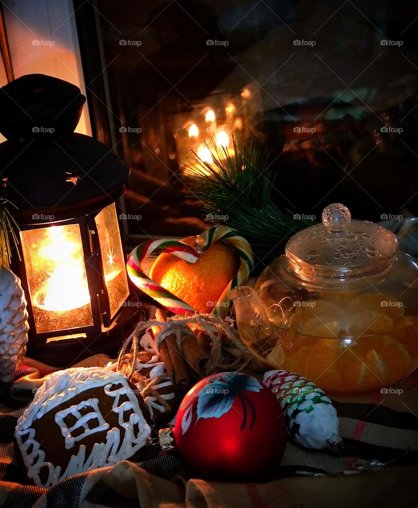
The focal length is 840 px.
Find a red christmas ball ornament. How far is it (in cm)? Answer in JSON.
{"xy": [230, 429], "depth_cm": 50.1}
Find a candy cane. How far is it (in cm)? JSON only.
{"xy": [189, 258], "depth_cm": 67.2}
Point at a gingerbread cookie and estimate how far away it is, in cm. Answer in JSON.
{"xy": [81, 425], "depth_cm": 52.9}
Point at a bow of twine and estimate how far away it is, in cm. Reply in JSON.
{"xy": [185, 329], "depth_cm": 61.5}
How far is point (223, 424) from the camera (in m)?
0.502
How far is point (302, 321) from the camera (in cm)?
59.0
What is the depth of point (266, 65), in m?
0.753
